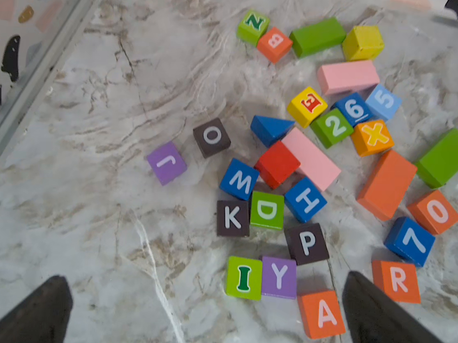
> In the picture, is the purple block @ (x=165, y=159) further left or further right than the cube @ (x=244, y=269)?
left
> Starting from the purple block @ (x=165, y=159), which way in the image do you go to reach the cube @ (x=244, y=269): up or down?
down
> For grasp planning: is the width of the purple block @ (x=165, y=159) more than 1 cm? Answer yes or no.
yes
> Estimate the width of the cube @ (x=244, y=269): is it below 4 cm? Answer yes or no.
yes
